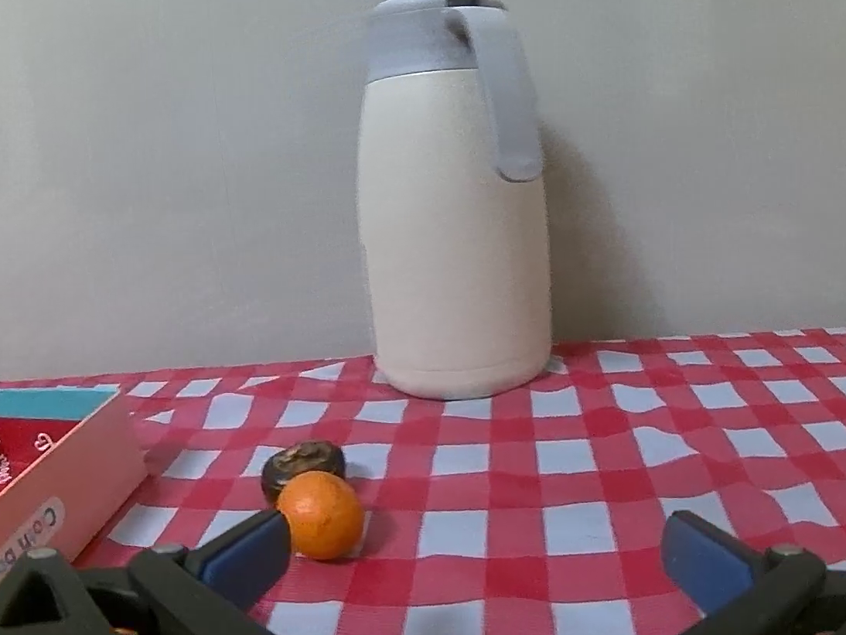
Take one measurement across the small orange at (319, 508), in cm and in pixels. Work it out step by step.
Physical size ≈ 3.9 cm
Edge pixels: (305, 472), (339, 556)
Apparent size = √((339 - 305)² + (556 - 472)²) = 91 px
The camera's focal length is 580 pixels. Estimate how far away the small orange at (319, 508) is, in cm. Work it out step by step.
Distance from the camera = focal length · physical size / apparent size = 580 · 3.9 / 91 = 24.9 cm
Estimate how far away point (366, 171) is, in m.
0.35
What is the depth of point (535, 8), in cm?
40.1
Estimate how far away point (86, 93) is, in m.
0.42
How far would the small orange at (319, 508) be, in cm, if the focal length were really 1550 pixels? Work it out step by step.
Distance from the camera = focal length · physical size / apparent size = 1550 · 3.9 / 91 = 66.4 cm
